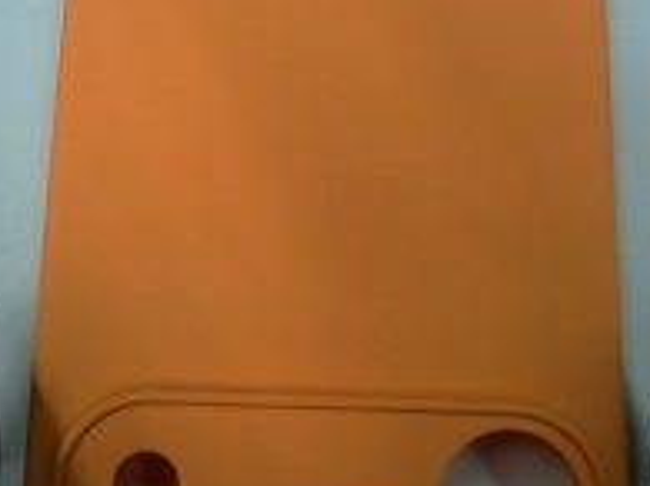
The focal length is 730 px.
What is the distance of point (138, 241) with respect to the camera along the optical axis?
0.08m

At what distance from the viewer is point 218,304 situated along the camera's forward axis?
8.1cm

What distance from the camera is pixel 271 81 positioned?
0.09 metres

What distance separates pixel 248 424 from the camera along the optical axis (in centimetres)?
7.8

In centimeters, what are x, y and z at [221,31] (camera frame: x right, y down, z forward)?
(-1.3, -2.6, 8.8)

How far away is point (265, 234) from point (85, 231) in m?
0.02

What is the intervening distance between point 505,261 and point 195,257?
0.04 meters

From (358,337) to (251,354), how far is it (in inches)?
0.47

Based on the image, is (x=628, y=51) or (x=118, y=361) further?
(x=628, y=51)

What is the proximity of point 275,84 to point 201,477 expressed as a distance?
46 millimetres

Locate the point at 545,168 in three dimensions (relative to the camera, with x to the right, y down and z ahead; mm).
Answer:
(26, -9, 89)

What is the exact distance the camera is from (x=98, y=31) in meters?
0.09

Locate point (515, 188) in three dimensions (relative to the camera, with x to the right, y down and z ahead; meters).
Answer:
(0.022, -0.006, 0.088)

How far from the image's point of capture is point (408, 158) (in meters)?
0.09

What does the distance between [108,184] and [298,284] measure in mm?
25

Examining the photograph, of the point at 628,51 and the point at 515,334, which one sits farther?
the point at 628,51

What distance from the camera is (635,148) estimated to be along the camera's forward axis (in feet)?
0.38

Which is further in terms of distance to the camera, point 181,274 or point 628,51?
point 628,51

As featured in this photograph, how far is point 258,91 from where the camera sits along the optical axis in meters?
0.09

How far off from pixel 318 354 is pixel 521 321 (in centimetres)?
2.3

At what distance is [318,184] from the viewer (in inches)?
3.36
